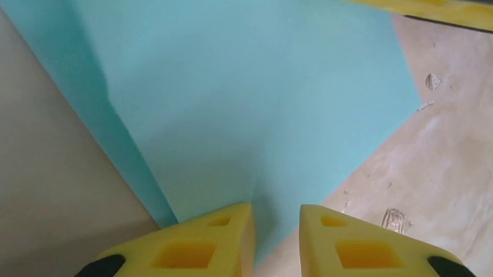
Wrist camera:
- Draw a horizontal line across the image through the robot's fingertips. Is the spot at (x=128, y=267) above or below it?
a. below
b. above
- a. below
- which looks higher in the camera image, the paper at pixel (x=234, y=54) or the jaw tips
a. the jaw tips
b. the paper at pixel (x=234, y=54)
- b. the paper at pixel (x=234, y=54)
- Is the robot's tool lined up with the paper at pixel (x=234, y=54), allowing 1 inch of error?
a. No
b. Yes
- a. No
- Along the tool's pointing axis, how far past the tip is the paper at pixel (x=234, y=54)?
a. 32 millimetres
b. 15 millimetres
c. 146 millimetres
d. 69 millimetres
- b. 15 millimetres
